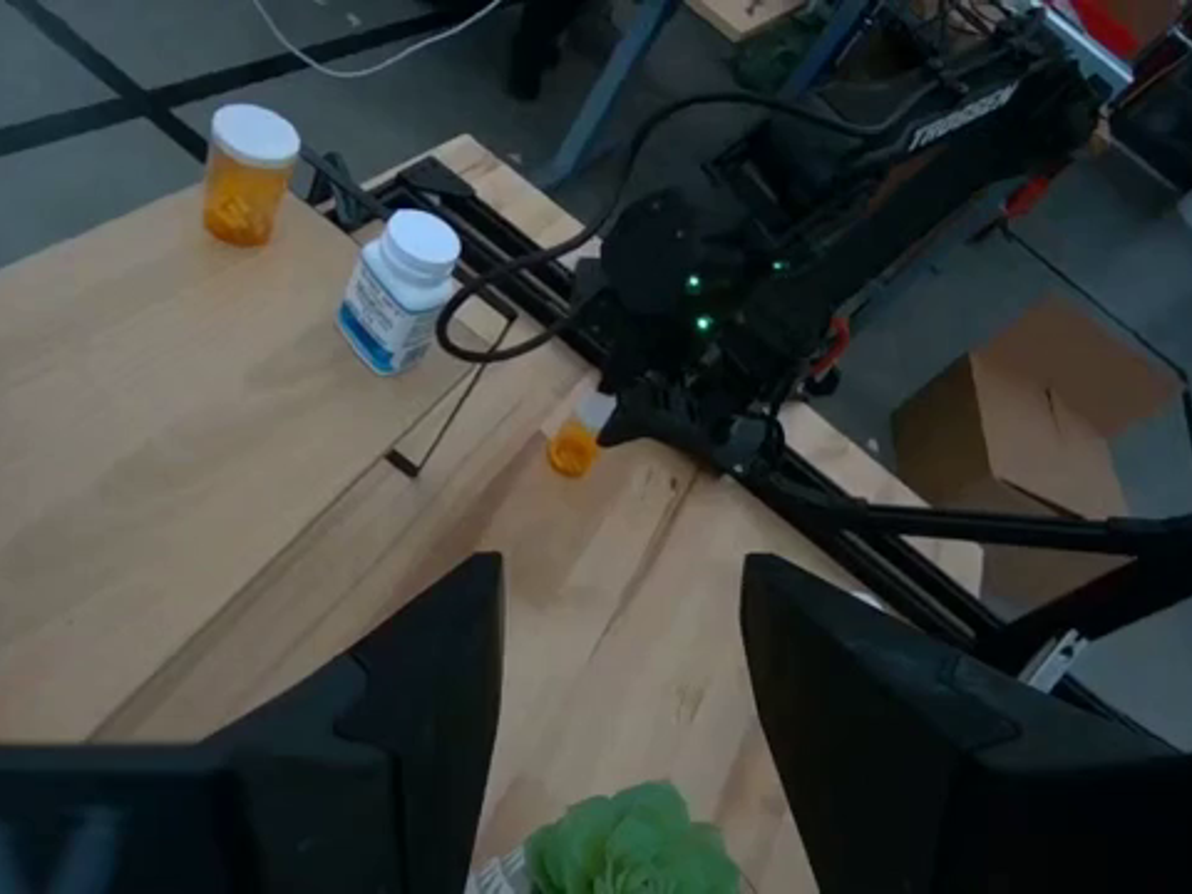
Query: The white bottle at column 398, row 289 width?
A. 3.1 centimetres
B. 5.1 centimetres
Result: B
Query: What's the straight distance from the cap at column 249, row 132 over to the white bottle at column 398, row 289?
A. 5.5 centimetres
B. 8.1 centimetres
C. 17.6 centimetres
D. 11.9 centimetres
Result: D
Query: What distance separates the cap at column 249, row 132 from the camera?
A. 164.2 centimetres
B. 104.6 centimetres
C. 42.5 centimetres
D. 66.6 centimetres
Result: C
